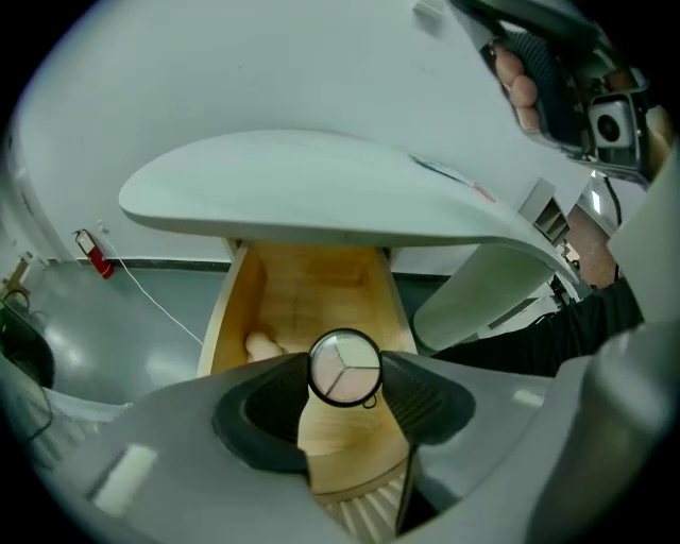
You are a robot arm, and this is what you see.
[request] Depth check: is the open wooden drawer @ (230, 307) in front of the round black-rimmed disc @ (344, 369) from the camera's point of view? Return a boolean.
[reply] False
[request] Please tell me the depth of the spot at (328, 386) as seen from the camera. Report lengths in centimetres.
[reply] Roughly 8.2 centimetres.
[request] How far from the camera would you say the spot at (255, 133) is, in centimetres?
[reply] Roughly 26.5 centimetres.
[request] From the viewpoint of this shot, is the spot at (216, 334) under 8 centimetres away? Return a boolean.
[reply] False
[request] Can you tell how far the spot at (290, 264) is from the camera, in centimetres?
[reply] Roughly 28.2 centimetres.
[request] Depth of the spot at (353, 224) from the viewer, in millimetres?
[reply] Roughly 60 millimetres.
